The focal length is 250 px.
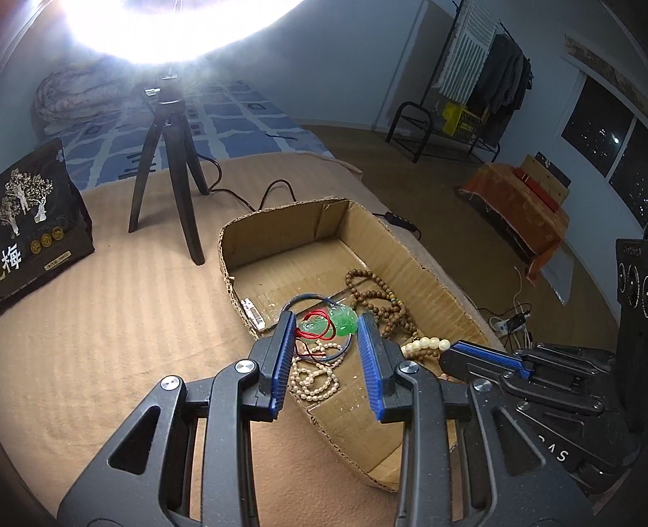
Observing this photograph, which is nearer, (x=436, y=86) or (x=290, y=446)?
(x=290, y=446)

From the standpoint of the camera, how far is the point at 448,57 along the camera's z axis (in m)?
1.083

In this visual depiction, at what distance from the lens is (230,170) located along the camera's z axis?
0.389 m

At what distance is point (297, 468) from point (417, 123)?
197.0 centimetres

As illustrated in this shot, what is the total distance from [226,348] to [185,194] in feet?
0.526

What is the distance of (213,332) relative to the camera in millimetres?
212

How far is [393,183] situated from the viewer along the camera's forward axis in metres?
1.271

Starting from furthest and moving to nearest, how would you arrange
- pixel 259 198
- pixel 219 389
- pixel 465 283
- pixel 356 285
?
pixel 465 283 > pixel 259 198 > pixel 356 285 > pixel 219 389

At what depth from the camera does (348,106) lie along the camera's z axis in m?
1.600

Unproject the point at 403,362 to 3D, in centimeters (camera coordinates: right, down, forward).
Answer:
(2.8, 3.5, 8.1)

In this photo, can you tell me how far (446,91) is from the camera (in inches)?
51.90

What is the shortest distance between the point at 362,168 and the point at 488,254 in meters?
0.815

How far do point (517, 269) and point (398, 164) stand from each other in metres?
0.966

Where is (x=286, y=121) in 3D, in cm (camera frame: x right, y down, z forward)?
(-11.1, -42.3, 65.7)

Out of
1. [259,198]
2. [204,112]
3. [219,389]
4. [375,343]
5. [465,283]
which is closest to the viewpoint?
[219,389]

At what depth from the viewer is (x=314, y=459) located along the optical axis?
0.159 meters

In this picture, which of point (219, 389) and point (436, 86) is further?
point (436, 86)

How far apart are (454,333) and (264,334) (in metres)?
0.193

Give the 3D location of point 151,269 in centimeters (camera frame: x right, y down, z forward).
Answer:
(-19.5, 0.8, 23.4)

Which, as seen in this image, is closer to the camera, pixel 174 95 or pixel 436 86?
pixel 174 95

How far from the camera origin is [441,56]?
1.080m

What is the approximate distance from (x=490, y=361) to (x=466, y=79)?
208.4 cm

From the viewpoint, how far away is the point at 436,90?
131.6cm
